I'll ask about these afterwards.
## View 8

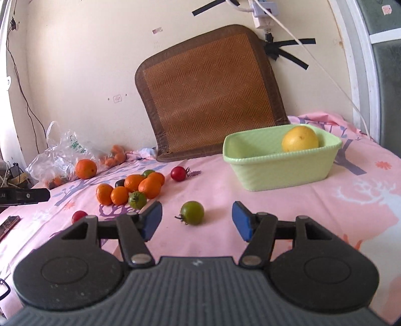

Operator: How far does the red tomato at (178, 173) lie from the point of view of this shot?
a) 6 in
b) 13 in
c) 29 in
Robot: b
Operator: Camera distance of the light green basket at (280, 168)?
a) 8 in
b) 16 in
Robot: a
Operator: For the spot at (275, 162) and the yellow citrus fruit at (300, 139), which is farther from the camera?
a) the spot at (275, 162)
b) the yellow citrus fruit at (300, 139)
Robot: b
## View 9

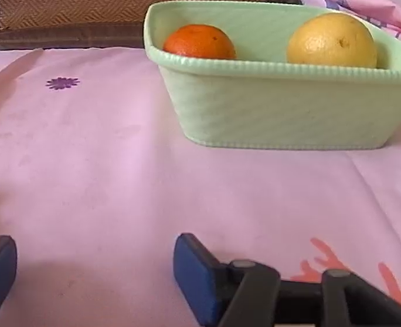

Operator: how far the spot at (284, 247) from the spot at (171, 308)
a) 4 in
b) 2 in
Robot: b
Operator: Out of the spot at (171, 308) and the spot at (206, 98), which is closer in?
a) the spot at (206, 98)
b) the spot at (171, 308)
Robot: b
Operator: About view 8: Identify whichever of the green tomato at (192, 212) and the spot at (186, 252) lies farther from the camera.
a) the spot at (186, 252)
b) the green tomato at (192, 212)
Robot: b
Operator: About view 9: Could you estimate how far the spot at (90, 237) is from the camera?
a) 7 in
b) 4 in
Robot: a
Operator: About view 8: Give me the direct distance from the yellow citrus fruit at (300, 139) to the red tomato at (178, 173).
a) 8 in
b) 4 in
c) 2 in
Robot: a
